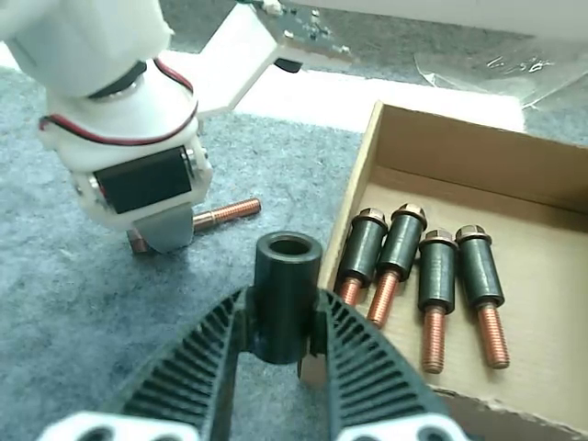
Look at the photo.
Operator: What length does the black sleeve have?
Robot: 0.040 meters
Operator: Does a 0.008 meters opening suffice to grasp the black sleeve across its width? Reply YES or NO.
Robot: NO
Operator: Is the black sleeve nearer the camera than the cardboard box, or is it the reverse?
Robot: the black sleeve
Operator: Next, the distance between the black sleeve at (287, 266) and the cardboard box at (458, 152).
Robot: 0.178 meters
